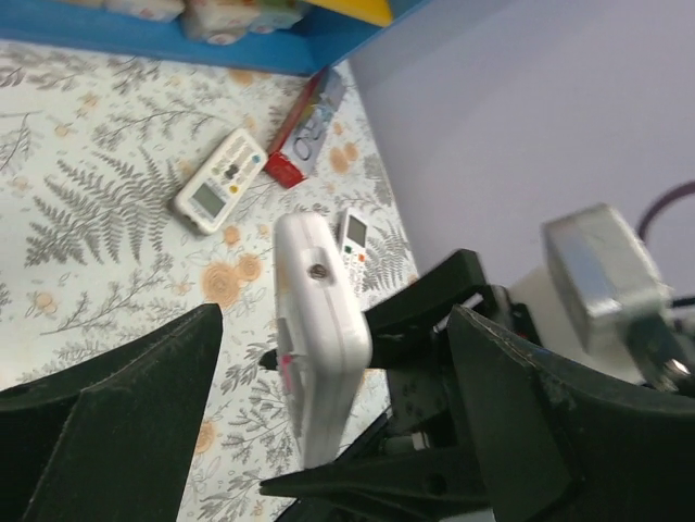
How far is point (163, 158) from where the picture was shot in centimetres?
40.8

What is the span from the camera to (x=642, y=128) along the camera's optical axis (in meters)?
0.529

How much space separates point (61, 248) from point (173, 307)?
0.331 feet

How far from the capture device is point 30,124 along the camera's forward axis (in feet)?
1.077

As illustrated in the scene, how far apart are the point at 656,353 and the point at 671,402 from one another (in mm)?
77

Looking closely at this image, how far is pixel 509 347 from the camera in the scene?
4.03 inches

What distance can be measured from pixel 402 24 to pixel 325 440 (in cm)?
68.5

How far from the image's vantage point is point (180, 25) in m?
0.438

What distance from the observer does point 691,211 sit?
1.717 feet

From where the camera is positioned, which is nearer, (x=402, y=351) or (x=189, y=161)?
(x=402, y=351)

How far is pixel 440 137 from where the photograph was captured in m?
0.684

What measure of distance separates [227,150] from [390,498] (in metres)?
0.362

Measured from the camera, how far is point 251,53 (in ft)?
1.676

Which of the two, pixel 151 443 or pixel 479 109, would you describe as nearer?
pixel 151 443

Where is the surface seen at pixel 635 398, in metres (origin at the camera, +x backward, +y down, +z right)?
(-0.069, 0.022, 0.049)

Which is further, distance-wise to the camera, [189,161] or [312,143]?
[312,143]

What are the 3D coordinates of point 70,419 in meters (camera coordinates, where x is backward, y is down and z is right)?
(-0.067, 0.025, -0.043)
